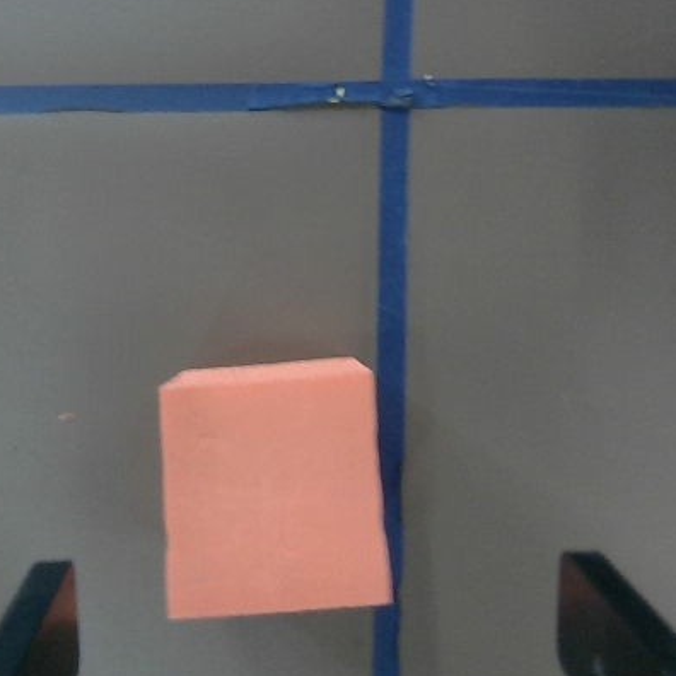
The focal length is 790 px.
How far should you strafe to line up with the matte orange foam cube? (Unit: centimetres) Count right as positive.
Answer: -0.8
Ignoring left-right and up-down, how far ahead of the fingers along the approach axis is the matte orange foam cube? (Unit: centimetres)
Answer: 5.3
